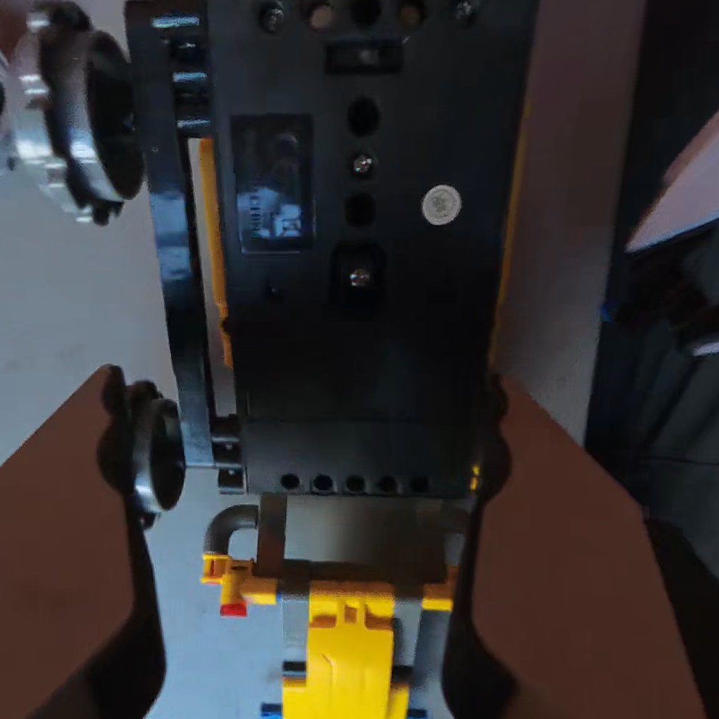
### From the camera's point of view, which is nearer: pixel column 171, row 437 or pixel column 617, row 98?
pixel column 171, row 437

### I want to know how far pixel column 347, row 529 is from the camera. Use centimetres.
17.1 cm

### pixel column 249, row 539 vs pixel column 154, row 444, which is further away
pixel column 249, row 539

### the camera and pixel column 226, row 496 more than 30 cm apart? (yes/no)
no

